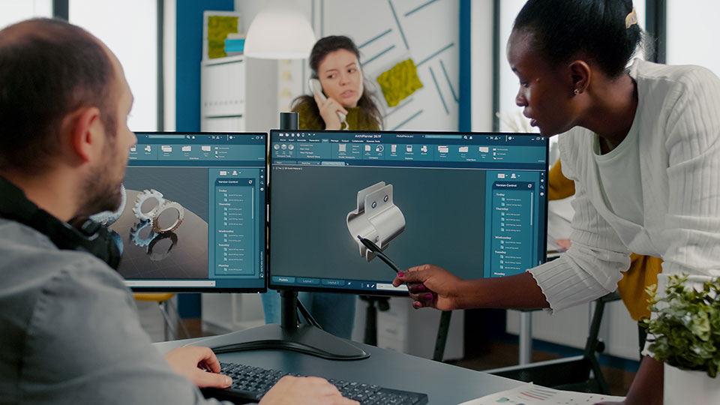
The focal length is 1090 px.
Q1. Say how far the telephone handset at pixel (323, 98) is from the second computer monitor at pixel (403, 207). Use m. Round it.
A1. 1.5 metres

Q2. How long is the telephone handset at its longest point? Use m. Round it.
A2. 0.2 metres

Q3. Can you tell how far the telephone handset is from the camera? Use m. Round it.
A3. 3.5 metres

